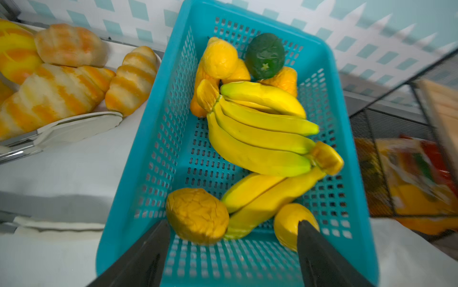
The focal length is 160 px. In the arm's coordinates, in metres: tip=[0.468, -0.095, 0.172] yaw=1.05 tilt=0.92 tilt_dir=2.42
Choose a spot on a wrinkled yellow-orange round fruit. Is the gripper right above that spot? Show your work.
Wrinkled yellow-orange round fruit: at (198, 215)
Going straight down, the gripper lands at: (209, 225)
Error right in the image ≈ -0.013 m
Error up in the image ≈ 0.008 m
Image right, in the arm's axes = (cos(yaw), sin(yaw)) = (cos(1.05), sin(1.05)) = (0.498, 0.867)
Image up, in the arm's axes = (-sin(yaw), cos(yaw)) = (-0.867, 0.498)
Move = error right × image right + error up × image up = -0.013 × (0.498, 0.867) + 0.008 × (-0.867, 0.498) = (-0.013, -0.007) m
New position = tip + move = (0.468, -0.095) + (-0.013, -0.007) = (0.455, -0.102) m
Distance to move = √((-0.013)² + (-0.007)²) = 0.015 m
Lined up (within 0.02 m)? 0.015 < 0.02, so yes
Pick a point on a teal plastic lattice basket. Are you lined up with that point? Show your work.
Teal plastic lattice basket: at (174, 160)
Going straight down, the gripper lands at: (209, 225)
Error right in the image ≈ -0.049 m
Error up in the image ≈ 0.076 m
Image right, in the arm's axes = (cos(yaw), sin(yaw)) = (cos(1.05), sin(1.05)) = (0.498, 0.867)
Image up, in the arm's axes = (-sin(yaw), cos(yaw)) = (-0.867, 0.498)
Move = error right × image right + error up × image up = -0.049 × (0.498, 0.867) + 0.076 × (-0.867, 0.498) = (-0.090, -0.005) m
New position = tip + move = (0.468, -0.095) + (-0.090, -0.005) = (0.378, -0.100) m
Distance to move = √((-0.090)² + (-0.005)²) = 0.090 m
Lined up (within 0.02 m)? 0.090 ≥ 0.02, so no
